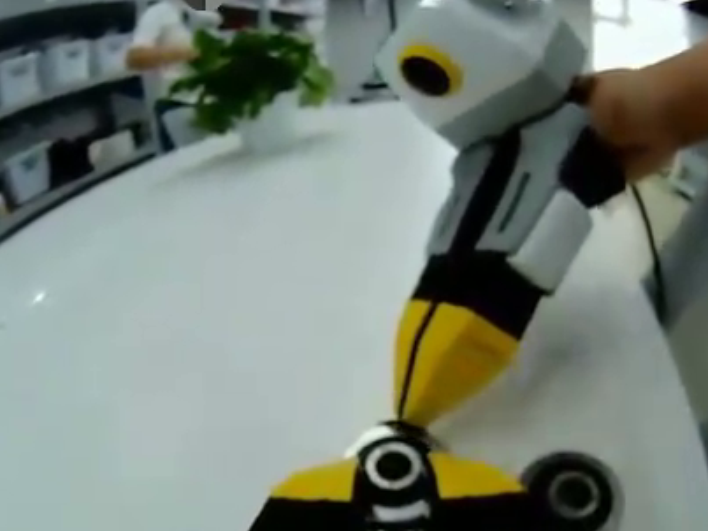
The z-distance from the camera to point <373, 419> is 6.3 inches.
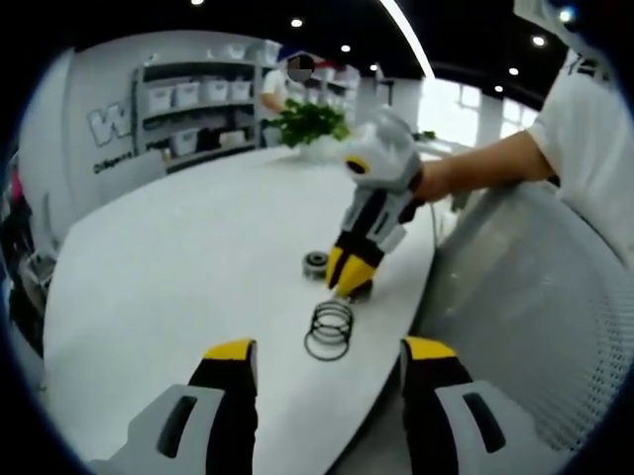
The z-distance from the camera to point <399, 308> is 9.4 inches.
